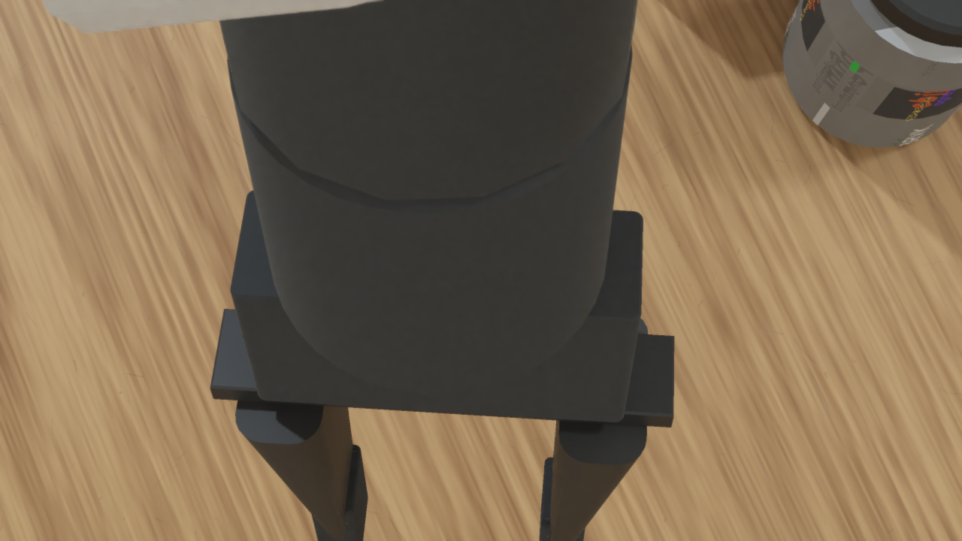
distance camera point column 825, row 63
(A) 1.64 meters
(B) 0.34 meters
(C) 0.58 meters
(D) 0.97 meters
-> C
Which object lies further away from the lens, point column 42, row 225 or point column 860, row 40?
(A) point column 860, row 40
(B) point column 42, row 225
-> B
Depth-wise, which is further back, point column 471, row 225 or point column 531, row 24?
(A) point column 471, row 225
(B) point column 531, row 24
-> A
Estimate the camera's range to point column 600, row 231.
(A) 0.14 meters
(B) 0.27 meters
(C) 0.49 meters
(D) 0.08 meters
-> B
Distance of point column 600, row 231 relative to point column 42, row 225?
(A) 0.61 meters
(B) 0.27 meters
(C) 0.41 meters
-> C
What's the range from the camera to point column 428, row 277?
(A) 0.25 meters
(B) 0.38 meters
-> A
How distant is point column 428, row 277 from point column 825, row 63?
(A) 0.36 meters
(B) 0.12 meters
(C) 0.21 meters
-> A
